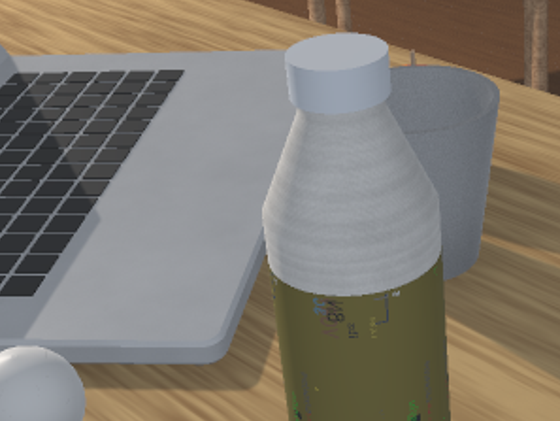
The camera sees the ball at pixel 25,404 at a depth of 44.4 centimeters.
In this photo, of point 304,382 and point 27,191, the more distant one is point 27,191.
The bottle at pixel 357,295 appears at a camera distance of 36.3 centimeters.
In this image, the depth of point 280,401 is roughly 48.4 centimeters.
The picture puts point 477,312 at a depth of 52.4 centimeters.
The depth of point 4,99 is 76.6 centimeters.
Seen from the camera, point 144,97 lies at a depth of 74.6 centimeters.
